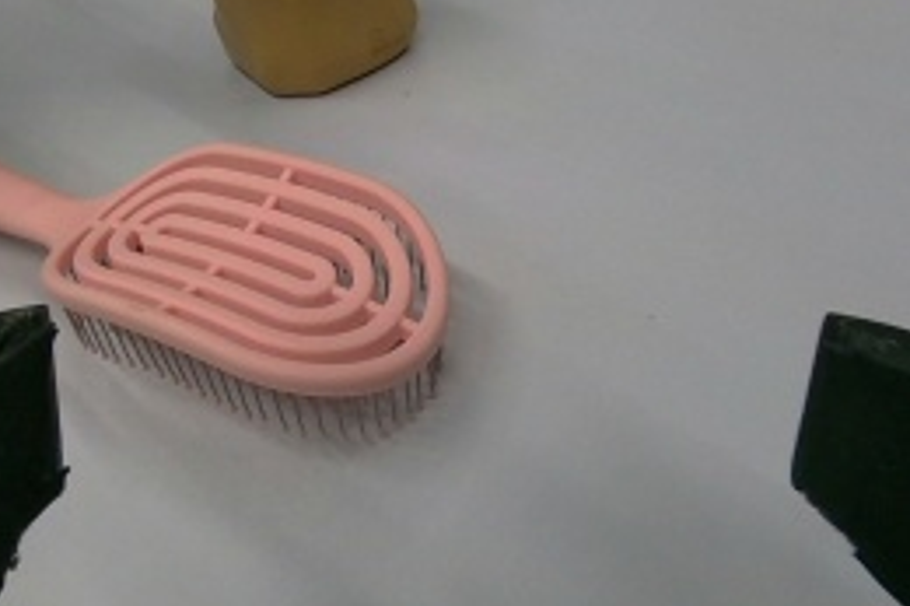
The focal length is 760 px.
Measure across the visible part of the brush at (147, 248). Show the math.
Real size ≈ 6.5 cm
Opposite edges: (116, 364), (173, 157)
Size in pixels = sqrt((173 - 116)^2 + (364 - 157)^2) = 215 px
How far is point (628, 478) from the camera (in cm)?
18.0
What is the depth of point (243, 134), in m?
0.301
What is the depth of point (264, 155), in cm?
22.3
